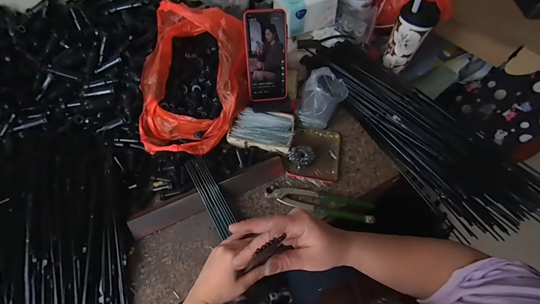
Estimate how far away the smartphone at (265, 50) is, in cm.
53.0
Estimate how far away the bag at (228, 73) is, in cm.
53.6
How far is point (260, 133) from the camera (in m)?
0.554
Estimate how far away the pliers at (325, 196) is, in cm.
50.9
